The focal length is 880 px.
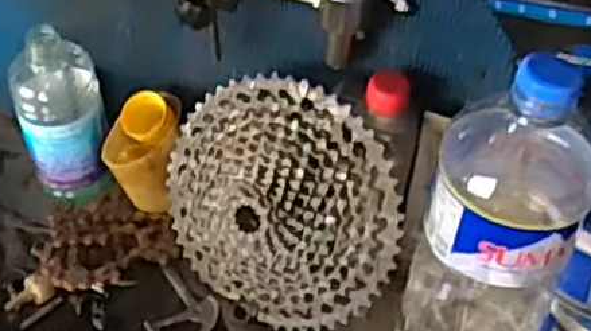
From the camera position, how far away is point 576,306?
626 mm

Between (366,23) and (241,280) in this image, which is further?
(241,280)

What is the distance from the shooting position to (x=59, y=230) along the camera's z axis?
726mm

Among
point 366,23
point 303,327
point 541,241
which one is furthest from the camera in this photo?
point 303,327

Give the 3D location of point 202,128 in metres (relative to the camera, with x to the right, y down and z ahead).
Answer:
(-0.074, -0.029, 0.694)

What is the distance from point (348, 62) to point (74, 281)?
0.905 feet

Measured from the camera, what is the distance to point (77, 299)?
702 millimetres

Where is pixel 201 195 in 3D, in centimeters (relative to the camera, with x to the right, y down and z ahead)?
(-7.5, 2.4, 70.1)

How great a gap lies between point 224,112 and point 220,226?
89 millimetres

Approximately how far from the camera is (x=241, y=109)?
26.48 inches

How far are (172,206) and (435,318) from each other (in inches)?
8.81

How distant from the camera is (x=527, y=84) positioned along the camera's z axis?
46.7 centimetres

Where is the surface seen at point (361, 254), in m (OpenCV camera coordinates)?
(0.047, 0.065, 0.652)

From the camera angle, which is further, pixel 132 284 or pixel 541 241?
pixel 132 284

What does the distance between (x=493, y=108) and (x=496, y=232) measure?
6.9cm

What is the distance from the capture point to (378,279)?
2.146 ft

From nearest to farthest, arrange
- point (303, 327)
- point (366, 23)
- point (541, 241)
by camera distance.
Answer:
point (541, 241)
point (366, 23)
point (303, 327)

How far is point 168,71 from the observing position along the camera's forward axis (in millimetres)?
744

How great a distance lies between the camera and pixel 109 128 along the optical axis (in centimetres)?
74.8

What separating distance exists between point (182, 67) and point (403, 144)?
205 mm

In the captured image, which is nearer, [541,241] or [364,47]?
[541,241]

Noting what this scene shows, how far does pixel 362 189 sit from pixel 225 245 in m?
0.123

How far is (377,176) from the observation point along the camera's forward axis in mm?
638
